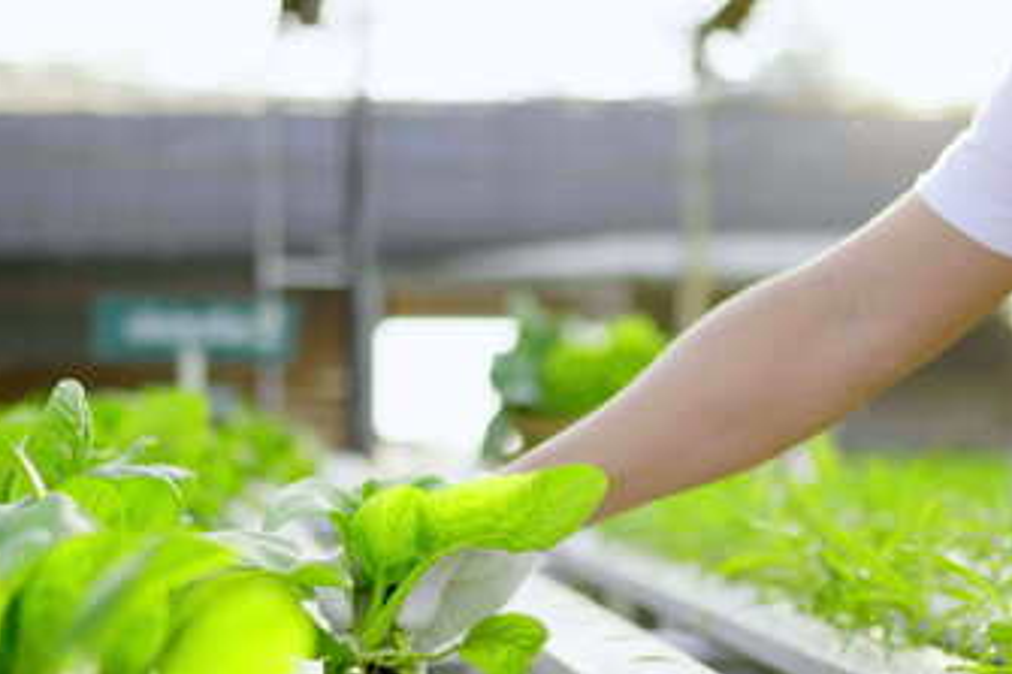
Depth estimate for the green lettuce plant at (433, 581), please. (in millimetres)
1946 mm.
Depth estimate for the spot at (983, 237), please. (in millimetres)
2287 mm.
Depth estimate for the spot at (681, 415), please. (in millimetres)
2266 mm.
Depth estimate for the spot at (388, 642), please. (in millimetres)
1989 mm.
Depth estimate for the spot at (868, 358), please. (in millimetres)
2326 mm.
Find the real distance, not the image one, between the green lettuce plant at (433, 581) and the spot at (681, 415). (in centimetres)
39 cm.
